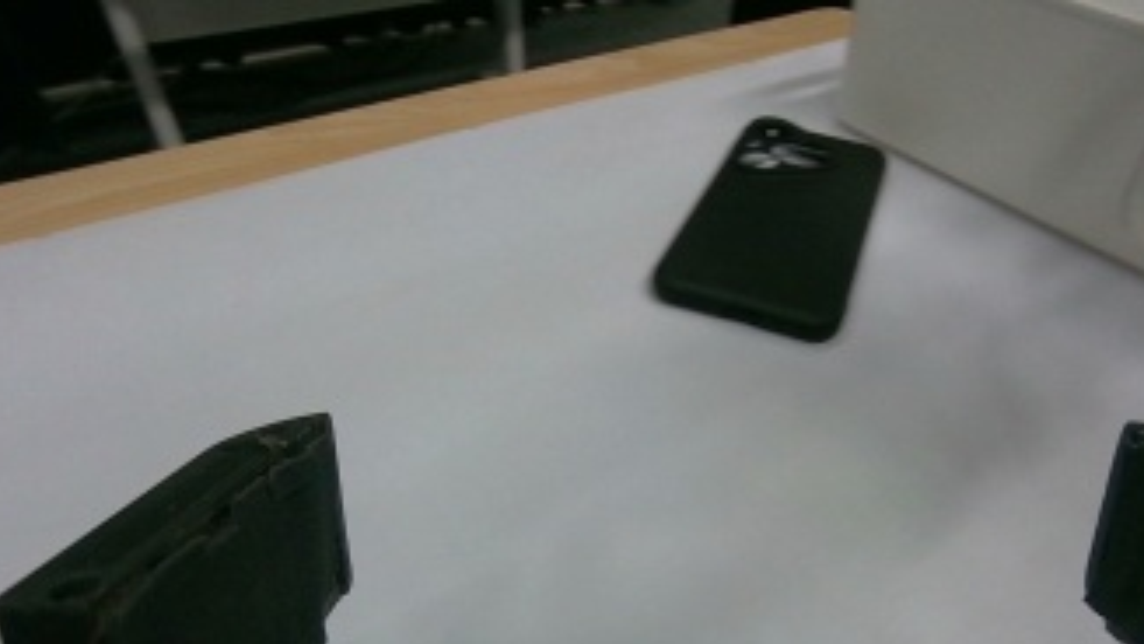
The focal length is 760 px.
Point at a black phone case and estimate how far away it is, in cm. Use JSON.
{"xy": [771, 225], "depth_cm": 32.6}
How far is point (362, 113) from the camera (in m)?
0.44
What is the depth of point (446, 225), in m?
0.33
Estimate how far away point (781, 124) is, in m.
0.39
